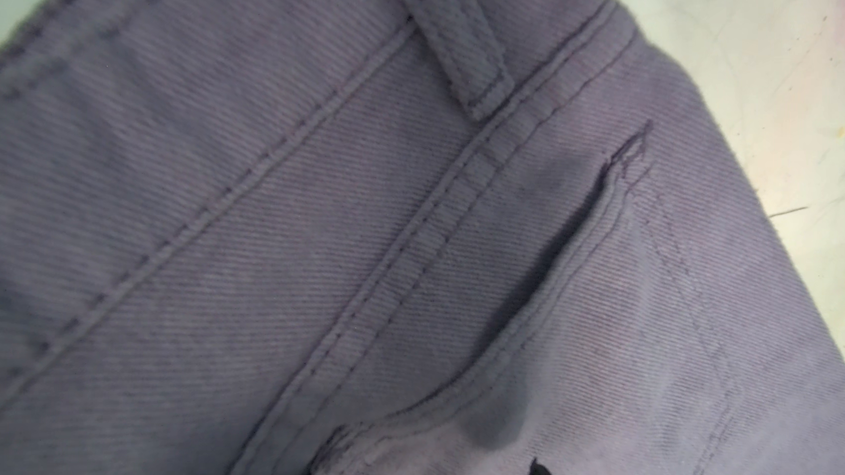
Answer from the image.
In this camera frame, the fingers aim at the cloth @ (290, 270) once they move up.
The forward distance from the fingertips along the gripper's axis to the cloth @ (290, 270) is 0.3 inches.
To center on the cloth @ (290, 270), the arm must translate left.
